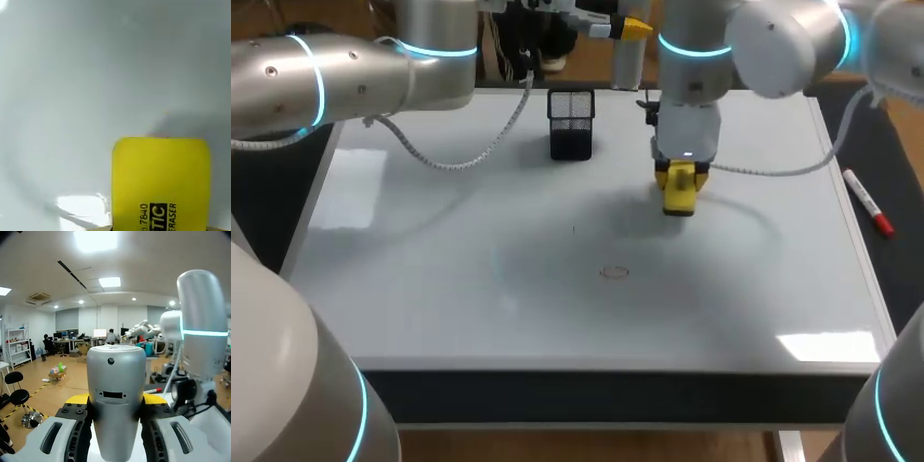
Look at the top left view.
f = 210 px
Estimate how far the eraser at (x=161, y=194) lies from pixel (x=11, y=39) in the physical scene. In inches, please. Approximately 9.1 inches
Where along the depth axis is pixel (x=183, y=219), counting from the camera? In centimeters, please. Approximately 8.0 centimeters
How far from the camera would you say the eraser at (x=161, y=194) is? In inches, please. Approximately 3.3 inches
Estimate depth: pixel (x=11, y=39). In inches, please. Approximately 8.4 inches
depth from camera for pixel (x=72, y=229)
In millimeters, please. Approximately 155 millimeters
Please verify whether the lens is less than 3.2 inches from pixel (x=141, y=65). No
